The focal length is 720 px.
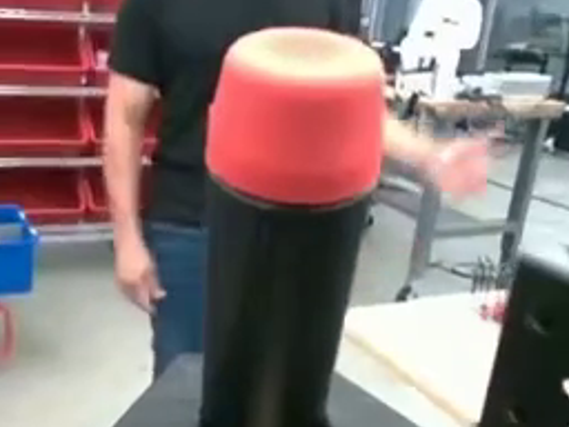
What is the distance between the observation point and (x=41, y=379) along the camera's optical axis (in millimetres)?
2433

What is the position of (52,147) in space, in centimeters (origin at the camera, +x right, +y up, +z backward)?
(-105.6, 29.9, -315.9)

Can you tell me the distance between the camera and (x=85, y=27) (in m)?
3.149

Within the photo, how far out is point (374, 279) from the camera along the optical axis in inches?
135.49

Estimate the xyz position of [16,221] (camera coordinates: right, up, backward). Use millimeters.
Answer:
(-951, -26, -2440)

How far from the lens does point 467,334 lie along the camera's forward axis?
1422 mm

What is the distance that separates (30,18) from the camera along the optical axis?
2.964 metres

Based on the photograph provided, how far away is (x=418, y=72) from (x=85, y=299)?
1.768 meters

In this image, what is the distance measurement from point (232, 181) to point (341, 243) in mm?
11

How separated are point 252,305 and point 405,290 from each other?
3308 millimetres

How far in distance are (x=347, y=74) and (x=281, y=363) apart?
0.028 meters

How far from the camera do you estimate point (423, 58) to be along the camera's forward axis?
3276mm

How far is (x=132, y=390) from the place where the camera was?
244.3 cm

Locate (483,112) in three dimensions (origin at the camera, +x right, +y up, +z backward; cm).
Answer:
(82.8, 42.6, -327.3)

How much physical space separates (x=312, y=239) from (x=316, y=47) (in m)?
0.015

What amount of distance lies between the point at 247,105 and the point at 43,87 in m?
3.192

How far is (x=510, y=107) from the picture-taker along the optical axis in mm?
3313

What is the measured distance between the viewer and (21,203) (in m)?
3.150
